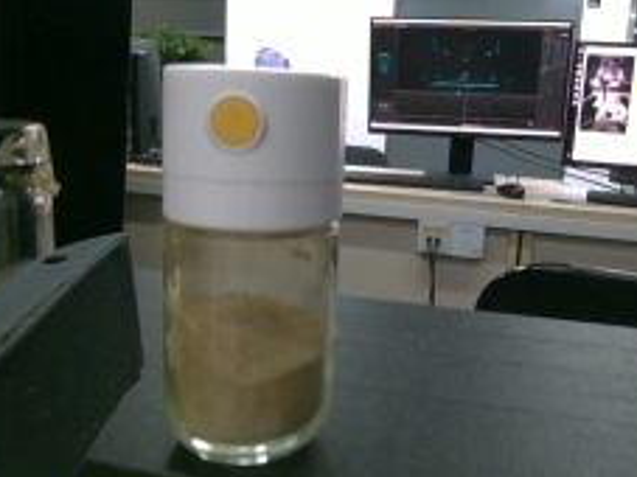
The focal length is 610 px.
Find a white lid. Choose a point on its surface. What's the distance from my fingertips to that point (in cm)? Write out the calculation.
Where the fingertips would meet: at (422, 249), depth ≈ 11.2 cm
White lid: at (251, 119), depth ≈ 17.3 cm
Forward = object depth − fingertip depth = 17.3 − 11.2 = 6.1 cm
Right of the fingertips ≈ -4.4 cm
Down from the fingertips ≈ -3.3 cm
Straight-line distance = √(forward² + right² + down²) = √(6.1² + (-4.4)² + (-3.3)²) = 8.2 cm
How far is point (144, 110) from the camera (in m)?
2.139
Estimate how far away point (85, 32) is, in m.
1.377
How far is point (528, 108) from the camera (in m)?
1.821
